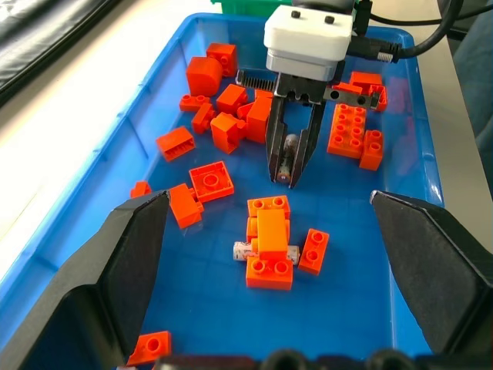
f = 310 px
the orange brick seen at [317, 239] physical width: 0.6 in
